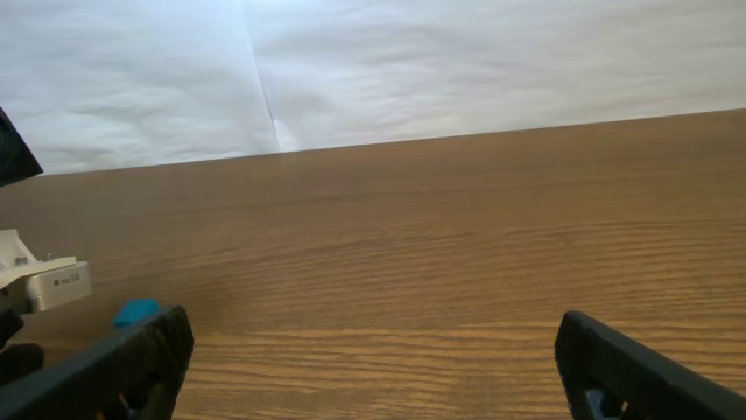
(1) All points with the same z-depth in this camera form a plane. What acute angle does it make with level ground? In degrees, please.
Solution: 57
